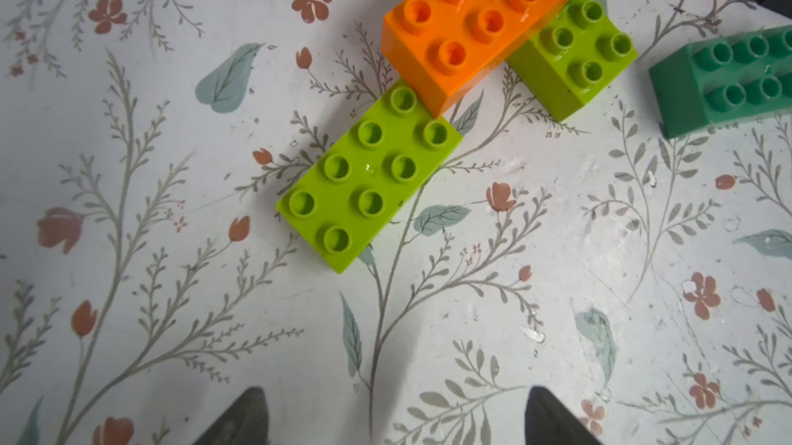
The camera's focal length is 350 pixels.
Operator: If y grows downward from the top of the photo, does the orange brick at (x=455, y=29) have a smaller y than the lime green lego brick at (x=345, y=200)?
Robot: yes
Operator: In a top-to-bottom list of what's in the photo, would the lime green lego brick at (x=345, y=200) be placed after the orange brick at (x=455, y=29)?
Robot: yes
